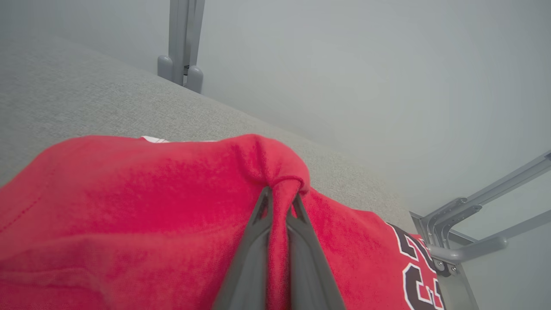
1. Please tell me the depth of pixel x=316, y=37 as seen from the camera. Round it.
47 cm, roughly.
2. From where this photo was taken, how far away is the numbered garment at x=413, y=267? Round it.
19 cm from the camera.
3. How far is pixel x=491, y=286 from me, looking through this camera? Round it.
Around 59 cm.
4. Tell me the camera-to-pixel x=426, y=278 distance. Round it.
Around 19 cm.
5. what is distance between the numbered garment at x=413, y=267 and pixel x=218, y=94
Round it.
It's about 59 cm.
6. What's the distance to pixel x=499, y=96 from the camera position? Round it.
Depth: 48 cm.
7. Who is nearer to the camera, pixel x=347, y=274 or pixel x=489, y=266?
Pixel x=347, y=274 is closer to the camera.
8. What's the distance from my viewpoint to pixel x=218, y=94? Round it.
Maybe 61 cm.
